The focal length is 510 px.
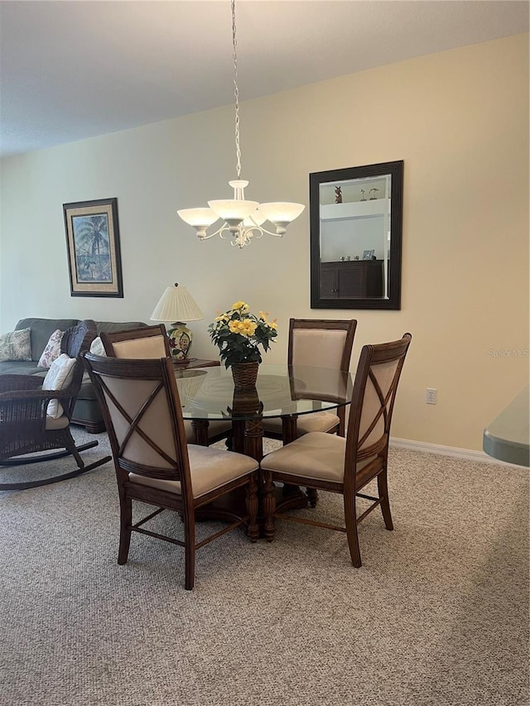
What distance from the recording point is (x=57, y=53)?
3.17 metres

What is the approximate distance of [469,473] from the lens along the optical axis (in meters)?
3.33

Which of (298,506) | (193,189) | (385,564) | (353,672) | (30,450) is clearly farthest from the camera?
(193,189)

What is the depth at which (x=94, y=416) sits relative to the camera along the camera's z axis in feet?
14.0

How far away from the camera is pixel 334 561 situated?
2.33 m

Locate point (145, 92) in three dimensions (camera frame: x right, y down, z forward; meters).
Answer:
(-0.91, -1.99, 3.88)

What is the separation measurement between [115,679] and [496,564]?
1645 millimetres

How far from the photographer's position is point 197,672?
5.56 feet

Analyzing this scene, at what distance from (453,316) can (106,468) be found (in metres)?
2.62

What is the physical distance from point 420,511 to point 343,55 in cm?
287

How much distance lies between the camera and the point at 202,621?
1.95 meters

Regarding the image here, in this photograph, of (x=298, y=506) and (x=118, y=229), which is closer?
(x=298, y=506)

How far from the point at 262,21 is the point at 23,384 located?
2.80m

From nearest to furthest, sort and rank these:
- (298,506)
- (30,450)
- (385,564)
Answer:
(385,564)
(298,506)
(30,450)

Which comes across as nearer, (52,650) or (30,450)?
(52,650)

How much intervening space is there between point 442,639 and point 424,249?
2.49 metres

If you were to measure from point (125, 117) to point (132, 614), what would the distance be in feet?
13.3

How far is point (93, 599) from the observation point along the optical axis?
2100mm

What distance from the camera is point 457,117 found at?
3305 millimetres

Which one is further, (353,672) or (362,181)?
(362,181)

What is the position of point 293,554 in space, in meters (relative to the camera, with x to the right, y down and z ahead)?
(0.13, 0.95, 2.40)

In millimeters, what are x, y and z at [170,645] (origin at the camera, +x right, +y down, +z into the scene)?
(-339, 1049, 1820)

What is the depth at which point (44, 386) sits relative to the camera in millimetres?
3512
